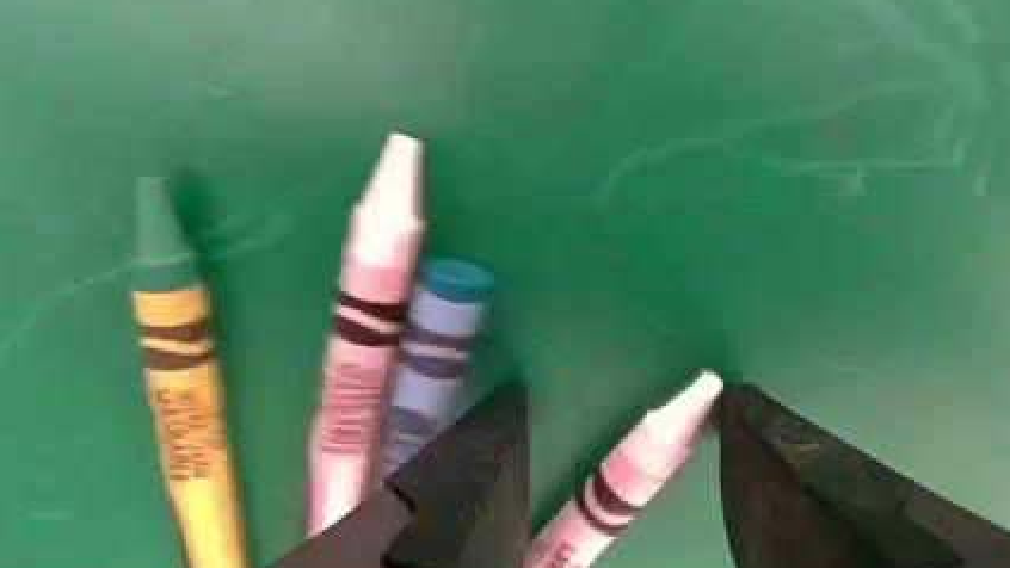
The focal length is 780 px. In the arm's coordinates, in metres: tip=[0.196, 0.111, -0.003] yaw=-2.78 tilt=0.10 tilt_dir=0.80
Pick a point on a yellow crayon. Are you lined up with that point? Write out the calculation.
Yellow crayon: pixel (180, 402)
Spot straight below the gripper: (644, 429)
Error right in the picture ~ -0.063 m
Error up in the picture ~ 0.006 m
Picture right, in the arm's axes = (cos(yaw), sin(yaw)) = (cos(-2.78), sin(-2.78)) = (-0.935, -0.354)
Picture up, in the arm's axes = (-sin(yaw), cos(yaw)) = (0.354, -0.935)
Move = error right * picture right + error up * picture up = -0.063 * (-0.935, -0.354) + 0.006 * (0.354, -0.935) = (0.061, 0.017) m
Goal = tip + move = (0.196, 0.111) + (0.061, 0.017) = (0.257, 0.128) m
Length of the move = sqrt(0.061**2 + 0.017**2) = 0.063 m
Lined up (within 0.02 m)? 0.063 >= 0.02, so no
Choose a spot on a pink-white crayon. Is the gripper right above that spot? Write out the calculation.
Pink-white crayon: pixel (614, 504)
Spot straight below the gripper: (644, 429)
Error right in the picture ~ -0.004 m
Error up in the picture ~ -0.010 m
Picture right, in the arm's axes = (cos(yaw), sin(yaw)) = (cos(-2.78), sin(-2.78)) = (-0.935, -0.354)
Picture up, in the arm's axes = (-sin(yaw), cos(yaw)) = (0.354, -0.935)
Move = error right * picture right + error up * picture up = -0.004 * (-0.935, -0.354) + (-0.010) * (0.354, -0.935) = (0.000, 0.011) m
Goal = tip + move = (0.196, 0.111) + (0.000, 0.011) = (0.196, 0.122) m
Length of the move = sqrt(0.000**2 + 0.011**2) = 0.011 m
Lined up (within 0.02 m)? 0.011 < 0.02, so yes
